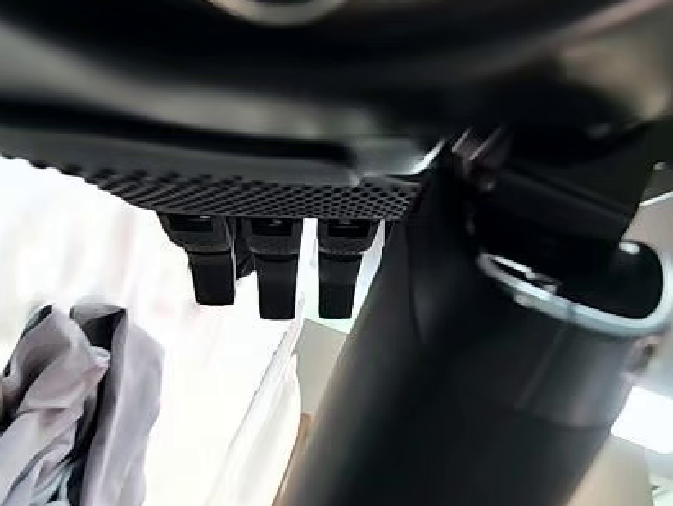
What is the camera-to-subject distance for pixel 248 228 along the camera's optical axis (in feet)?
0.49

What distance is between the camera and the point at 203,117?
5.4cm

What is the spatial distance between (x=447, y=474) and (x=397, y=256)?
28 mm

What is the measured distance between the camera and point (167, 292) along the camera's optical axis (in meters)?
0.55

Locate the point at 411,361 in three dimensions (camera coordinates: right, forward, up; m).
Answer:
(0.009, 0.058, -0.013)

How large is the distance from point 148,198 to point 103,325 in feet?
0.99

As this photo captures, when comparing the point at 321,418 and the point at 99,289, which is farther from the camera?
the point at 99,289

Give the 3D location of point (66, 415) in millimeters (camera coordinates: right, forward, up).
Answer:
(-178, 315, -107)

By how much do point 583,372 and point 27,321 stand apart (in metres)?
0.34

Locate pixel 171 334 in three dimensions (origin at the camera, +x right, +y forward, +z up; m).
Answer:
(-0.201, 0.592, -0.100)

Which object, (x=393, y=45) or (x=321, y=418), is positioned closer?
(x=393, y=45)

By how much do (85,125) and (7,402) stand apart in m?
0.32

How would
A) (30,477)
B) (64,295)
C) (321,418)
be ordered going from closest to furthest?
(321,418) < (30,477) < (64,295)

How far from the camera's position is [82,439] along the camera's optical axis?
0.33m

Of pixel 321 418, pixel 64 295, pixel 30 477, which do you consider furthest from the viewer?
pixel 64 295

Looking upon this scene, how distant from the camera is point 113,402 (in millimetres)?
334

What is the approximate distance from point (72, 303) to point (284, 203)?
328 millimetres

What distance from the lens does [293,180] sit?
2.69 inches

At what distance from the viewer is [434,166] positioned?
2.65 inches

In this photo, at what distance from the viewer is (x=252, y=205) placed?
3.47 inches

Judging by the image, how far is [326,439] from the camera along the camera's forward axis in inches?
2.65

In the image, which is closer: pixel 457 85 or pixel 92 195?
pixel 457 85
